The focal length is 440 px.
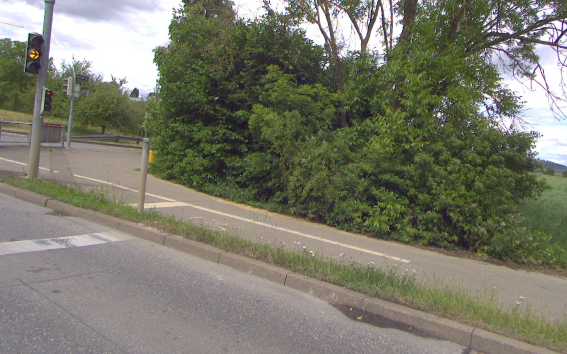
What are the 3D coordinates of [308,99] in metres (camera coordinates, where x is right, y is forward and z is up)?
(0.68, 11.79, 2.01)

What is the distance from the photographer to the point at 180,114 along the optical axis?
49.9 ft

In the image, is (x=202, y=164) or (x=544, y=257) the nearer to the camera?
(x=544, y=257)

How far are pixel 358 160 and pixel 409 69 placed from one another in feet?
8.29

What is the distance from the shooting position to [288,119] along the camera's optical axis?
10751 millimetres

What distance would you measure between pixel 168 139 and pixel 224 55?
3.24m

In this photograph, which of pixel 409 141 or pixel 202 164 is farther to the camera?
pixel 202 164

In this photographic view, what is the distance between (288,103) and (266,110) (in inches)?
26.6

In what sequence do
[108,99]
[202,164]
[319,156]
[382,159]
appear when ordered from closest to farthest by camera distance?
[382,159] < [319,156] < [202,164] < [108,99]

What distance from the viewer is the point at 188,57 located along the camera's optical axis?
16605 mm

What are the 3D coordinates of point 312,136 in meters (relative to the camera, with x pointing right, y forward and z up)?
(0.76, 11.55, 1.03)

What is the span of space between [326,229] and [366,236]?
0.93m

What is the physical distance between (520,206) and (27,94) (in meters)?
53.9

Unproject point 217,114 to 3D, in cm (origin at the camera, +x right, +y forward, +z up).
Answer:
(-203, 1375, 186)

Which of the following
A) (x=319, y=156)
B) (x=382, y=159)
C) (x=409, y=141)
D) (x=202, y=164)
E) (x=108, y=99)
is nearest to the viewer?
(x=382, y=159)

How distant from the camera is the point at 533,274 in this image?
8.60 meters

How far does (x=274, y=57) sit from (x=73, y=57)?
45083 mm

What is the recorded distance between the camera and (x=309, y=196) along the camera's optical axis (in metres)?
11.2

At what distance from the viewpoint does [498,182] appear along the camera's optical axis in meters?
9.83

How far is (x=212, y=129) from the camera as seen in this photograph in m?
13.4

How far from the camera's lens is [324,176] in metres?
10.3

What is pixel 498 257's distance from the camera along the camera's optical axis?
31.1 feet
